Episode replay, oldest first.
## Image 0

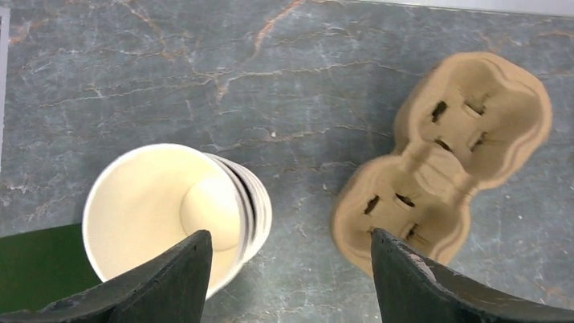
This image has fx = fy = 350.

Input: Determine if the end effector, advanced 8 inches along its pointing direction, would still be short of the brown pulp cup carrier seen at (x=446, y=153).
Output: No
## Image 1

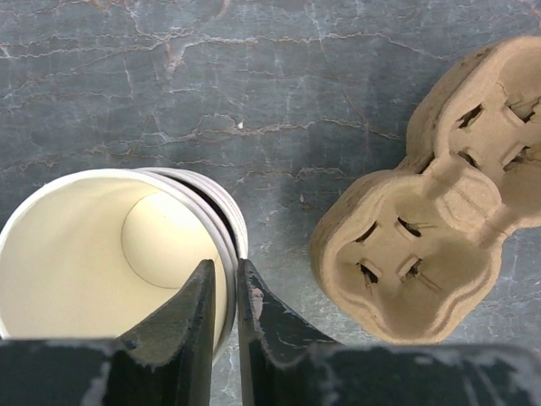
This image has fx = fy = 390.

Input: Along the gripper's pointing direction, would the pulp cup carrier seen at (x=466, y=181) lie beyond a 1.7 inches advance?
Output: Yes
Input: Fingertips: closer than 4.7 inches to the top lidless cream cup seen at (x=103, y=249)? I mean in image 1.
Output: Yes
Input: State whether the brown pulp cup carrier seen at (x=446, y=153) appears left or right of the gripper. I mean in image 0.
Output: Right
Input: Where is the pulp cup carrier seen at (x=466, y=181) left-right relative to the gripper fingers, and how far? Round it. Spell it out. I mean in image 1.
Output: Right six inches
